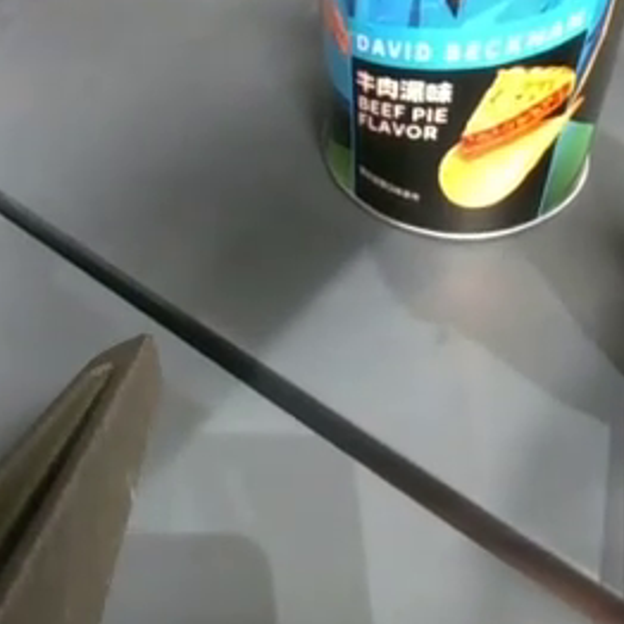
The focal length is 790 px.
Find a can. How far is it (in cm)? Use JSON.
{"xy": [470, 41], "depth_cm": 14.7}
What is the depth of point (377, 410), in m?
0.166
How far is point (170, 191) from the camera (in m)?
0.196
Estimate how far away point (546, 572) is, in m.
0.150
